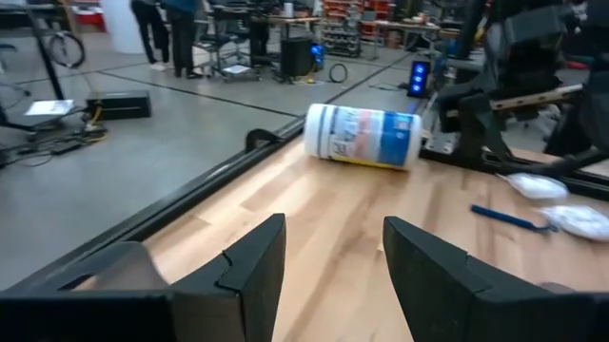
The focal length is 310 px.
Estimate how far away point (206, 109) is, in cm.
329.3
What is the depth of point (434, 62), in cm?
401.2
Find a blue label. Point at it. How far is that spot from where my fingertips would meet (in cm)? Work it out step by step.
Where the fingertips would meet: pixel (335, 227), depth: about 11.0 cm
Blue label: pixel (362, 136), depth: about 55.8 cm
Ahead = object depth - fingertip depth = 55.8 - 11.0 = 44.8 cm
Right of the fingertips: about 8.9 cm
Down from the fingertips: about -8.7 cm
Total distance = sqrt(ahead^2 + right^2 + down^2) = sqrt(44.8^2 + 8.9^2 + (-8.7)^2) = 46.5 cm
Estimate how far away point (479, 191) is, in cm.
54.6
